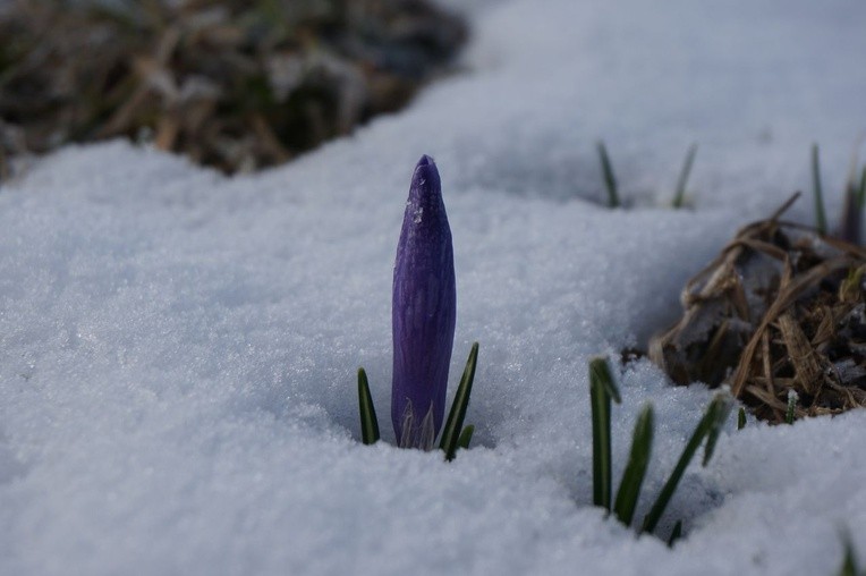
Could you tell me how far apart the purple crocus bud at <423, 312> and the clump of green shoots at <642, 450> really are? Approximately 47 mm.
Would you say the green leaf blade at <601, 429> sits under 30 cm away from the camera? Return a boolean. true
